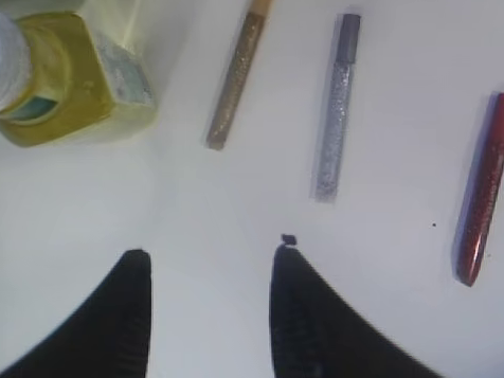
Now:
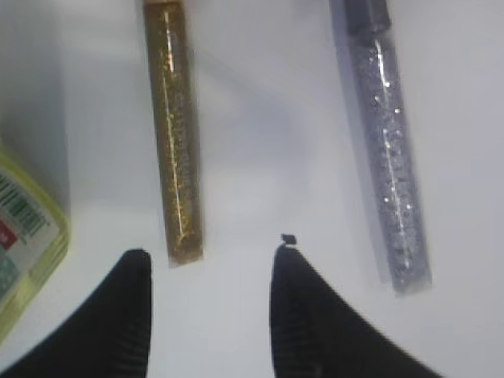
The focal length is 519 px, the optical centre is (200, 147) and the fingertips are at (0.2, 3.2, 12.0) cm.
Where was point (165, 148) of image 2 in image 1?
[229, 80]
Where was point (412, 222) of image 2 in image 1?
[335, 161]
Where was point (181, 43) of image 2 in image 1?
[258, 35]
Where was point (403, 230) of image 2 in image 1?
[330, 162]
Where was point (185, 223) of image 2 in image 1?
[223, 125]
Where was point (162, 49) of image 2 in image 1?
[248, 34]
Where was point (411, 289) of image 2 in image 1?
[324, 198]
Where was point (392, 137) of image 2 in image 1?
[339, 113]
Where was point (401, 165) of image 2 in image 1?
[339, 129]
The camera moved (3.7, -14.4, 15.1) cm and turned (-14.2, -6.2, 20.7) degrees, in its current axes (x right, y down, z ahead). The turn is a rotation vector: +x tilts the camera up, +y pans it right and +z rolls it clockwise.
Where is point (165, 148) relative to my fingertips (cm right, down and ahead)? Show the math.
Same point in image 1: (229, 80)
Lens distortion: small
With the camera's turn undone = (229, 80) rotated by (14.2, 6.2, -20.7) degrees = (237, -74)
Shift in y = -74 − 148 = -222 px
Pixels from centre = -74 − 147 = -221 px
Depth = (focal length × move down − pixels from centre × move ahead) / shift = (519 × (-14.4) − (-221) × 15.1) / (-222) = (-7473.6 − (-3337.1)) / (-222) = -4136.5 / (-222) = 18.6 cm
Right of the camera = (x − centre x) × depth / focal length = (165 − 200) × 18.6 / 519 = -1.3 cm
Down from the camera = (y − centre y) × depth / focal length = (148 − 147) × 18.6 / 519 = 0.0 cm
Offset = (right, down, depth) − fingertips = (-1.3, 0.0, 18.6) − (0.2, 3.2, 12.0) = (-1.5, -3.2, 6.6) cm
Between the fingers? no
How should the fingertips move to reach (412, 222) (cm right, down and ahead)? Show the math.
Same point in image 1: (335, 161)
Lens distortion: small
With the camera's turn undone = (335, 161) rotated by (14.2, 6.2, -20.7) degrees = (374, -32)
Shift in y = -32 − 222 = -254 px
Pixels from centre = -32 − 147 = -179 px
Depth = (focal length × move down − pixels from centre × move ahead) / shift = (519 × (-14.4) − (-179) × 15.1) / (-254) = (-7473.6 − (-2702.9)) / (-254) = -4770.7 / (-254) = 18.8 cm
Right of the camera = (x − centre x) × depth / focal length = (412 − 200) × 18.8 / 519 = 7.7 cm
Down from the camera = (y − centre y) × depth / focal length = (222 − 147) × 18.8 / 519 = 2.7 cm
Offset = (right, down, depth) − fingertips = (7.7, 2.7, 18.8) − (0.2, 3.2, 12.0) = (7.5, -0.5, 6.8) cm
Between the fingers? no
